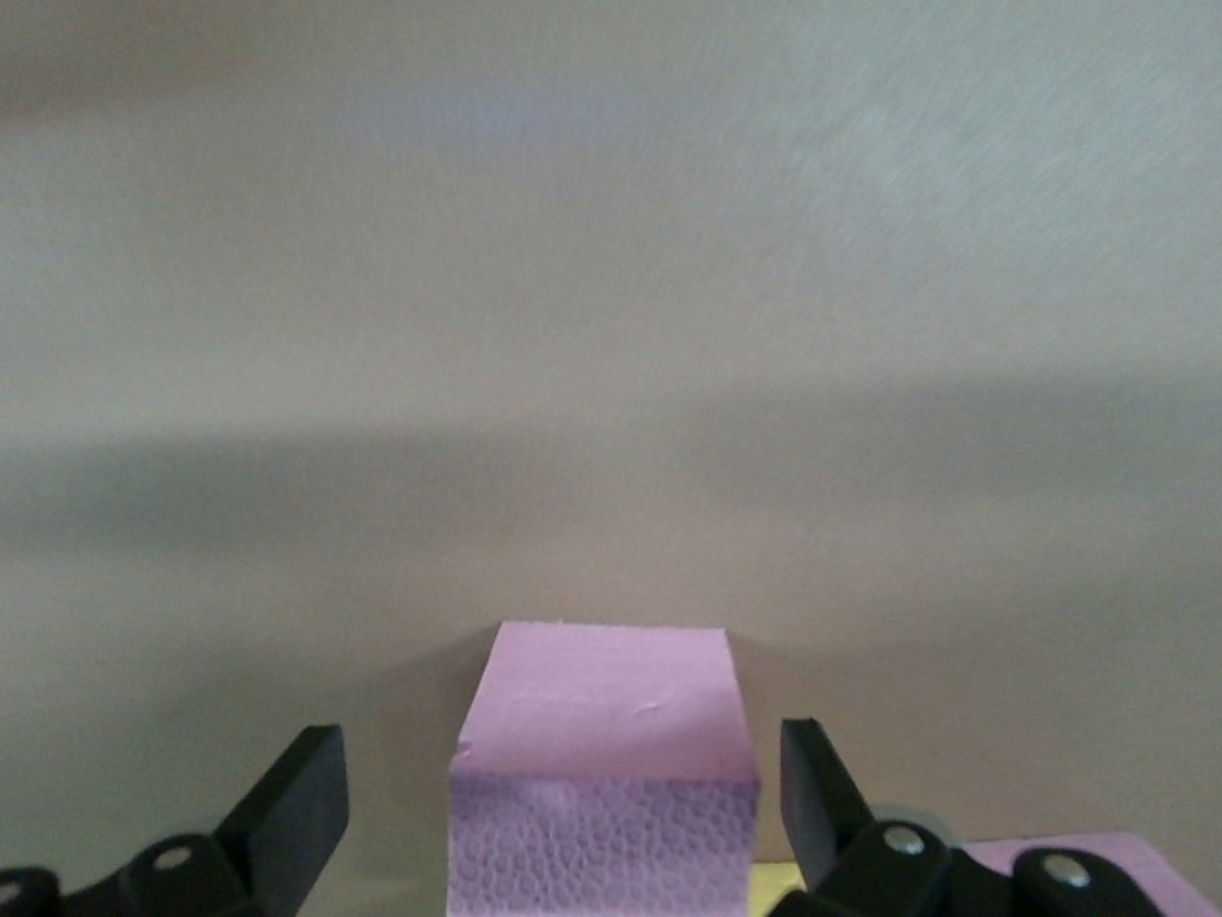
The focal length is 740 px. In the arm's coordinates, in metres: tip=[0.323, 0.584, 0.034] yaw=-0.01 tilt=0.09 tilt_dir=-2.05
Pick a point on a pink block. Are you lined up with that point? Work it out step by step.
Pink block: at (602, 747)
Going straight down, the gripper lands at: (566, 730)
Offset right in the image ≈ 0.008 m
Offset up in the image ≈ 0.006 m (as if seen from straight overhead; perspective puts the point's pixel below the landing spot)
Image right, in the arm's axes = (cos(yaw), sin(yaw)) = (cos(-0.01), sin(-0.01)) = (1.000, -0.010)
Image up, in the arm's axes = (-sin(yaw), cos(yaw)) = (0.010, 1.000)
Move = offset right × image right + offset up × image up = 0.008 × (1.000, -0.010) + 0.006 × (0.010, 1.000) = (0.008, 0.006) m
Target = tip + move = (0.323, 0.584) + (0.008, 0.006) = (0.331, 0.590) m
Length of the move = √(0.008² + 0.006²) = 0.010 m
Lined up (within 0.02 m)? 0.010 < 0.02, so yes
